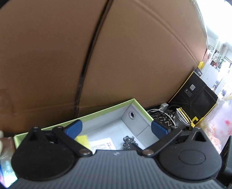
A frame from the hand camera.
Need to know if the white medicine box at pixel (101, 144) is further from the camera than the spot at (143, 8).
yep
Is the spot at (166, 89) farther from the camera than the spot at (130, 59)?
yep
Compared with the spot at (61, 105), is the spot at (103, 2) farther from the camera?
nope
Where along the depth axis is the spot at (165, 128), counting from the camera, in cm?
approx. 9.9 centimetres
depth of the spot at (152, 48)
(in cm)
approx. 20.3 centimetres
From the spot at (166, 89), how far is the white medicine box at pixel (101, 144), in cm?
approx. 31.4 centimetres
